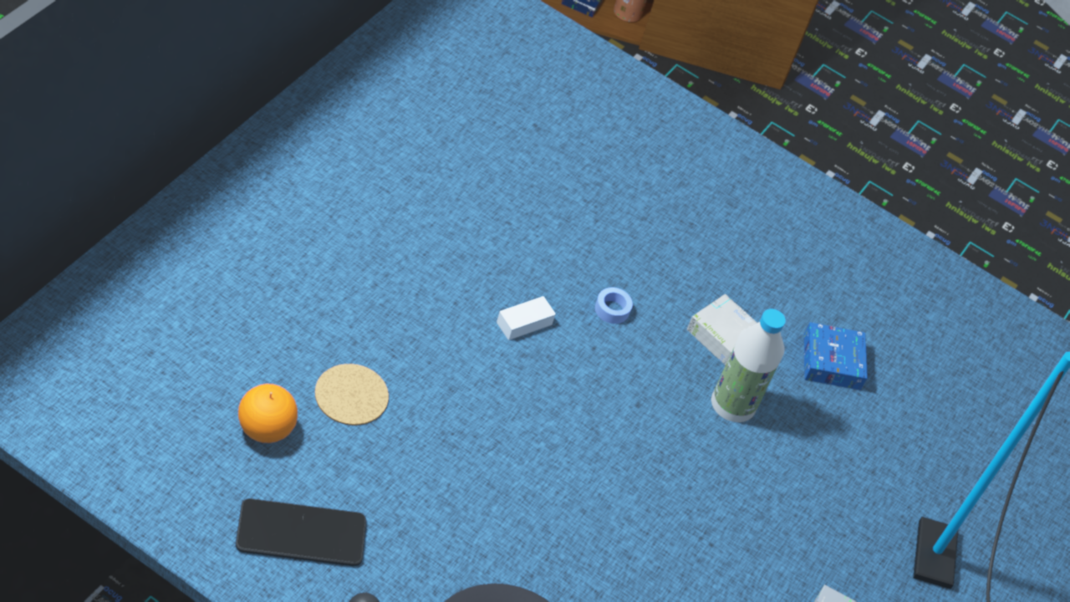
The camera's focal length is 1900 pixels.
1. How far off is the block at (526, 318) from whoever took this picture? Answer in a sentence.
The depth is 255 centimetres.
2. How far off is the surface at (336, 417) from whoever took this picture? Answer in a sentence.
The depth is 241 centimetres.
3. How far off is the box at (720, 326) from whoever took this picture? Answer in a sentence.
The depth is 259 centimetres.
4. How far off is the coaster at (351, 395) from whoever took this picture? Answer in a sentence.
The depth is 244 centimetres.
5. How far off is the surface at (53, 597) from whoever took this picture? Answer in a sentence.
The depth is 309 centimetres.
6. How far off is the surface at (858, 528) from whoever took this picture? Answer in a sentence.
The depth is 247 centimetres.
7. From the camera's viewpoint, is the surface at (856, 337) closer in than the surface at (278, 584)?
nope
